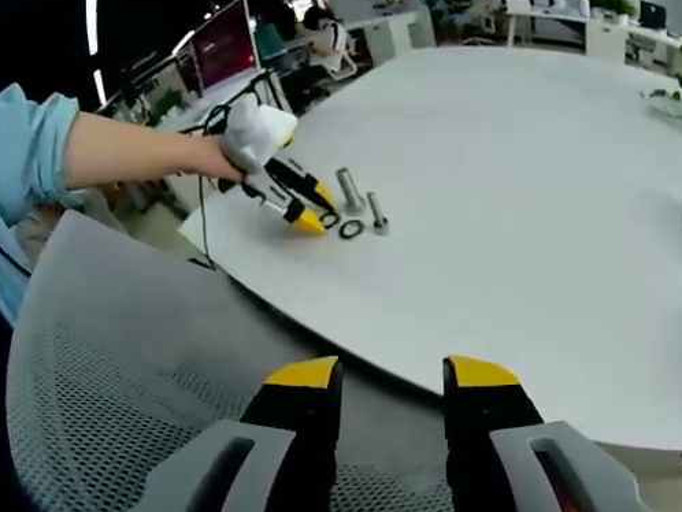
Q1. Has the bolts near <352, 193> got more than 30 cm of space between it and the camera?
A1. yep

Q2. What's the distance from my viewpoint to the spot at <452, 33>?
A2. 324.1 cm

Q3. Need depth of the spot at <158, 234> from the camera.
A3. 256.6 cm

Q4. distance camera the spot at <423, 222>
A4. 35.0 cm

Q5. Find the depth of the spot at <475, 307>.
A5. 25.5 cm

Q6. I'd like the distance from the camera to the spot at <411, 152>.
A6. 46.3 cm

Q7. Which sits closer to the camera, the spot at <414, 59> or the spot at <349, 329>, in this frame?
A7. the spot at <349, 329>

